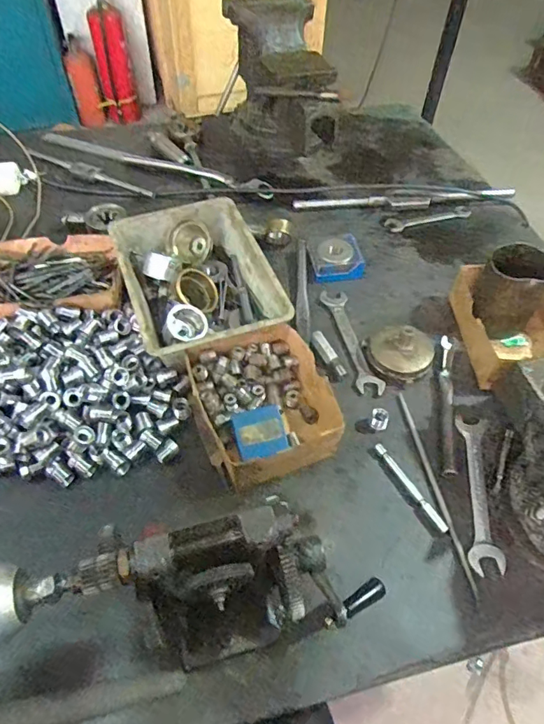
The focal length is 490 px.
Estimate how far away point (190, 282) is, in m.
0.606
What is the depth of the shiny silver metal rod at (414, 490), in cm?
50.5
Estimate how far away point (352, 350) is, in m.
0.625
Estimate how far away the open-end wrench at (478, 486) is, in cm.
50.6
